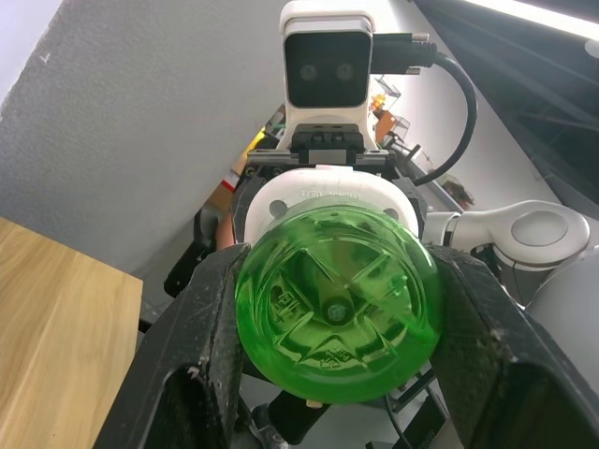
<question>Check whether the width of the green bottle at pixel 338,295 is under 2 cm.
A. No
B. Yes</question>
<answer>A. No</answer>
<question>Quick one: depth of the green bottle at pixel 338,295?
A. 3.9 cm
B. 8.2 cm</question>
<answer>B. 8.2 cm</answer>
